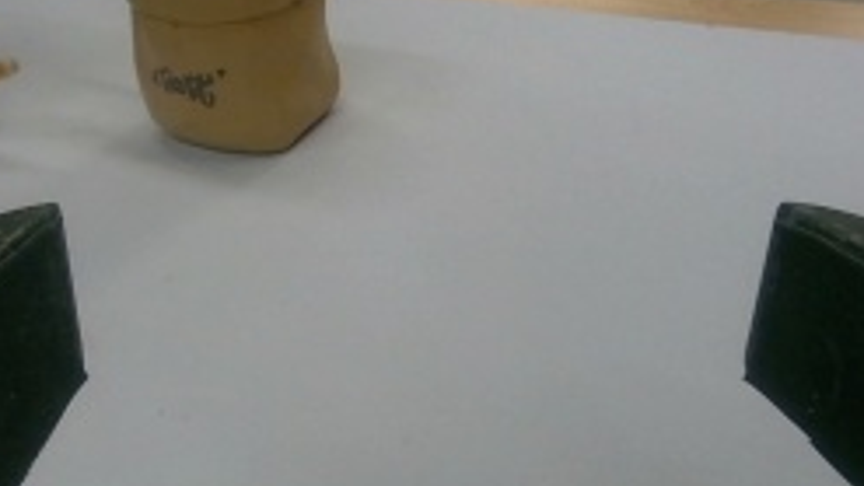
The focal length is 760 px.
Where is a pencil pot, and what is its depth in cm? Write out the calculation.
Location: (232, 54)
Edge pixels: (133, 51), (323, 22)
Apparent size = sqrt((323 - 133)^2 + (51 - 22)^2) = 192 px
True size: about 7.8 cm
Depth = focal length * true size / apparent size = 760 * 7.8 / 192 = 30.9 cm
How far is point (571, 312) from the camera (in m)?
0.221
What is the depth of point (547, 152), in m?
0.292
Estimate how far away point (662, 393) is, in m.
0.194
